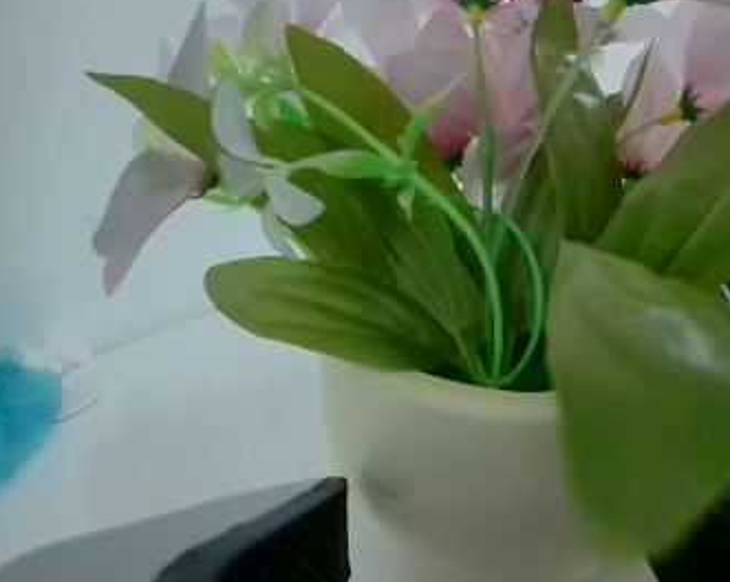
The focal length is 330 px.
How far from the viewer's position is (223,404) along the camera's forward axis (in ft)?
0.690

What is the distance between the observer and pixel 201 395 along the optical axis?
22.5 cm

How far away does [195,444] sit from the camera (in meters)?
0.186

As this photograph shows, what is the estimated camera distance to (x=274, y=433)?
0.177 m

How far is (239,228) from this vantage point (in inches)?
14.48

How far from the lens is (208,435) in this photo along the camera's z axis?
190mm

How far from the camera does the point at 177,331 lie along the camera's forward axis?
0.313 metres

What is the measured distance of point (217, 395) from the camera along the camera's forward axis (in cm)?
21.9

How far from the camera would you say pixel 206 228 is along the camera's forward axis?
35.4 centimetres
